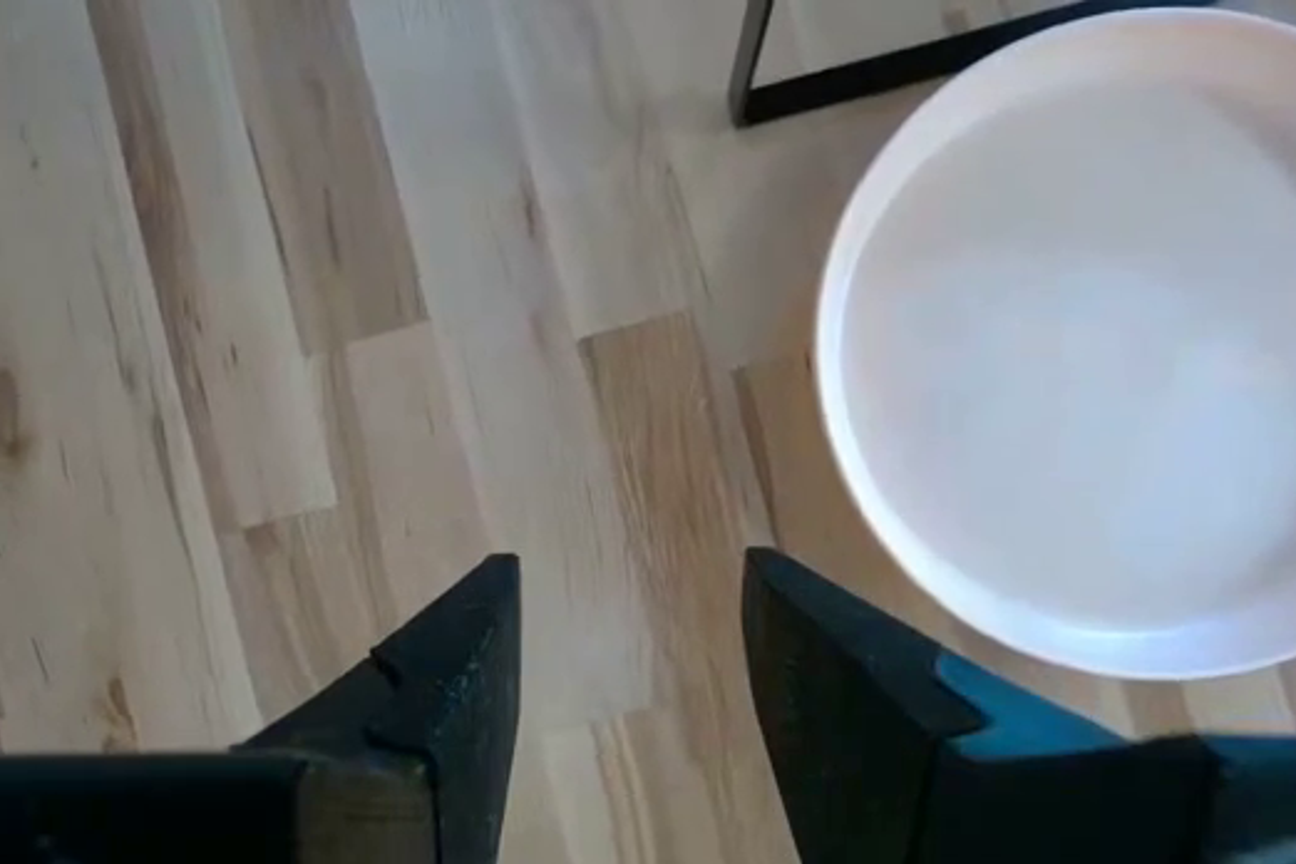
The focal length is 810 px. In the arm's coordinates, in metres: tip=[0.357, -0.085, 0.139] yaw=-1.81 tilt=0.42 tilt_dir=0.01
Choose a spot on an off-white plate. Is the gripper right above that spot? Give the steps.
Off-white plate: pixel (1076, 338)
Going straight down, the gripper lands at: (642, 528)
Gap right in the image ≈ 0.131 m
Gap up in the image ≈ 0.060 m
Image right, in the arm's axes = (cos(yaw), sin(yaw)) = (cos(-1.81), sin(-1.81)) = (-0.237, -0.972)
Image up, in the arm's axes = (-sin(yaw), cos(yaw)) = (0.972, -0.237)
Move = gap right × image right + gap up × image up = 0.131 × (-0.237, -0.972) + 0.060 × (0.972, -0.237) = (0.027, -0.142) m
New position = tip + move = (0.357, -0.085) + (0.027, -0.142) = (0.384, -0.227) m
Distance to move = √(0.027² + (-0.142)²) = 0.145 m
Lined up (within 0.02 m)? 0.145 ≥ 0.02, so no
